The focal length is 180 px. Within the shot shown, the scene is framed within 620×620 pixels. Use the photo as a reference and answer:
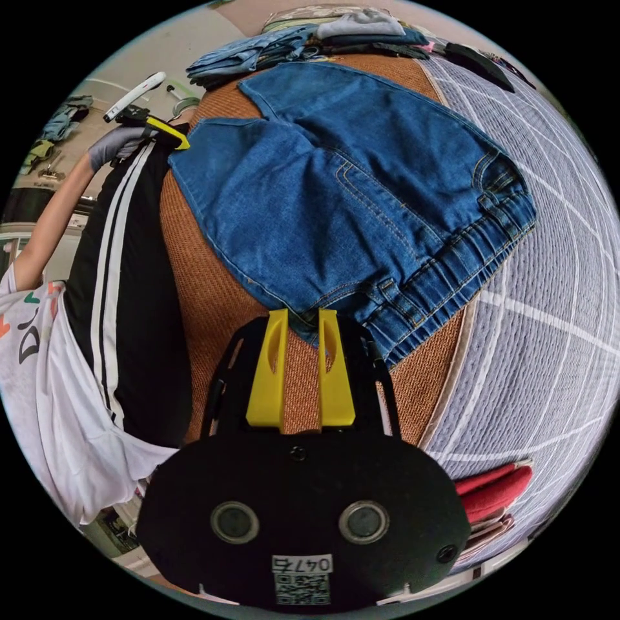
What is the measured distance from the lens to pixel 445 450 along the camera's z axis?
0.178 metres

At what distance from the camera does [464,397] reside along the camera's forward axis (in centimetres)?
17.3

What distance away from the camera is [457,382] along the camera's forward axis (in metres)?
0.175
